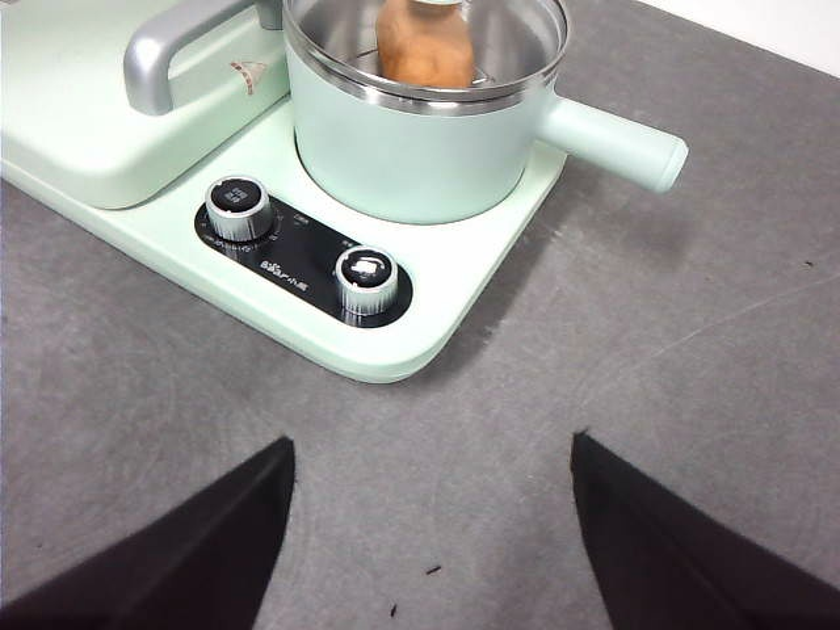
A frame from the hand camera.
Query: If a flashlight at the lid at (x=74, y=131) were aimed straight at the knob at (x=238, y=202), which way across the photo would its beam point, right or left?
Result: right
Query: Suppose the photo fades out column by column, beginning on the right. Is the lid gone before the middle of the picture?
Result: no
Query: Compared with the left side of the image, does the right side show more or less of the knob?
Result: less
